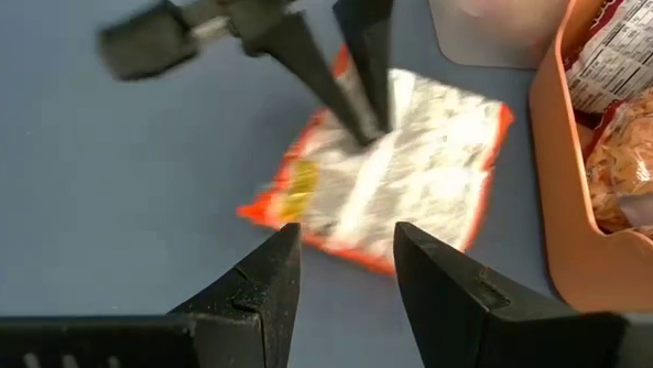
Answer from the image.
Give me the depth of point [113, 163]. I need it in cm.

About 21.5 cm

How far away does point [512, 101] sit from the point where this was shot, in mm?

About 263 mm

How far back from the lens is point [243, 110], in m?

About 0.243 m

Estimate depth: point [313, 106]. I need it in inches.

About 9.8 in

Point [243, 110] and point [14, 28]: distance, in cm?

About 19.9 cm

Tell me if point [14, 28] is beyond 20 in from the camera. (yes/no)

No

